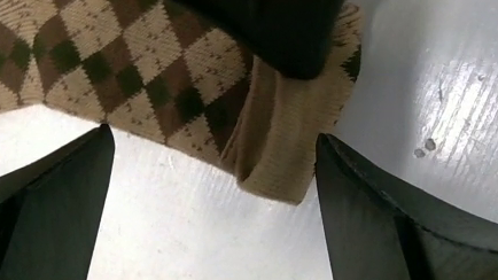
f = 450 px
In 3D, how far are the fingertips from the brown argyle knitted sock?
Answer: approximately 123 mm
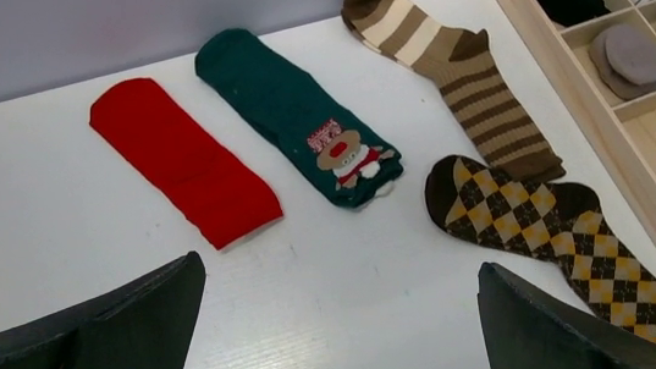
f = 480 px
In 3D, how far are the fingertips from the argyle sock at (551, 222)?
Answer: approximately 397 mm
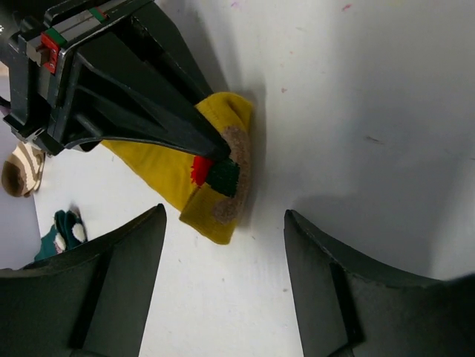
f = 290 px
In 3D, how far are the fingertips from the mustard yellow sock?
Answer: approximately 10 mm
